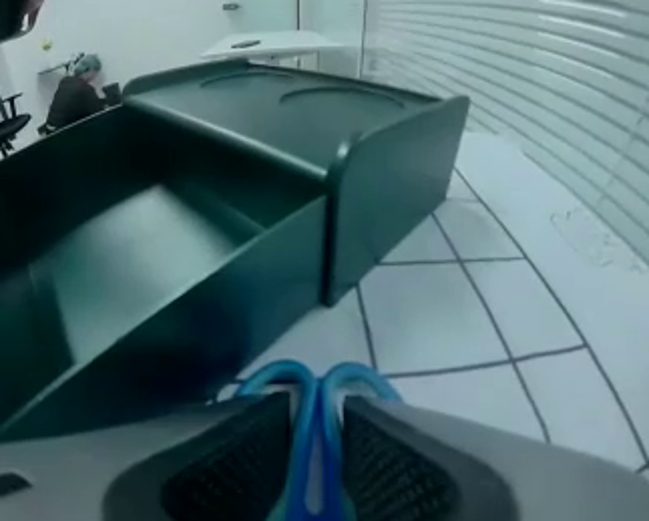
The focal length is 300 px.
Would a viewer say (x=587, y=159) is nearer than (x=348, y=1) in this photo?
Yes

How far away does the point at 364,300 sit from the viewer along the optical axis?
0.159 metres

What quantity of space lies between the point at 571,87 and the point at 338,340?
383mm

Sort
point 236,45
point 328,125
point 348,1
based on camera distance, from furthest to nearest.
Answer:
1. point 236,45
2. point 348,1
3. point 328,125

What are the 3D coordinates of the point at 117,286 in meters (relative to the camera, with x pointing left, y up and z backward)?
(0.125, -0.017, -0.162)

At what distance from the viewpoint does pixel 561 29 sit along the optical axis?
0.799ft

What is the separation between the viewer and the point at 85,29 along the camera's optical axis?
2.569 metres

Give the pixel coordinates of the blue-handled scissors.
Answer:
(314, 473)

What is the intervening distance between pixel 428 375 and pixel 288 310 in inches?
2.74

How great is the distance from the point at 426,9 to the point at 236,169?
2.207 ft

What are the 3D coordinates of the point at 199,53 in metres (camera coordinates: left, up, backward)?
(1.584, 2.615, -3.173)

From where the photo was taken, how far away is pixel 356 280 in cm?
16.3

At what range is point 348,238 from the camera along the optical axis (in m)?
0.132

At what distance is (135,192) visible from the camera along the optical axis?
23.5cm

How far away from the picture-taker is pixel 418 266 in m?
0.177

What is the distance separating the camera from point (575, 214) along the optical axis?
0.236m

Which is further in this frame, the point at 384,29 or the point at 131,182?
the point at 384,29

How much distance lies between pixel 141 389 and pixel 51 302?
0.129 m
